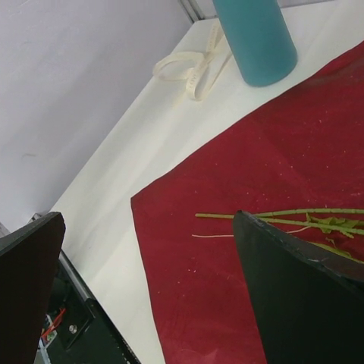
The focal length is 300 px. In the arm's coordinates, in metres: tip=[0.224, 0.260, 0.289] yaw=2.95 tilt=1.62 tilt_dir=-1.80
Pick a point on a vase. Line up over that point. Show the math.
Vase: pixel (256, 39)
Spot straight below the gripper: (299, 339)
Error right in the picture: about 0.098 m, after correcting for the viewing angle (in raw pixels, the point is left of the landing spot)
Error up in the picture: about 0.399 m
Picture right, in the arm's axes = (cos(yaw), sin(yaw)) = (cos(2.95), sin(2.95)) = (-0.982, 0.190)
Picture up, in the arm's axes = (-sin(yaw), cos(yaw)) = (-0.190, -0.982)
Move = error right * picture right + error up * picture up = 0.098 * (-0.982, 0.190) + 0.399 * (-0.190, -0.982) = (-0.172, -0.373) m
Target = tip + move = (0.224, 0.260) + (-0.172, -0.373) = (0.052, -0.113) m
Distance to move = sqrt((-0.172)^2 + (-0.373)^2) = 0.411 m
Lined up before the move (within 0.02 m)? 0.411 >= 0.02, so no
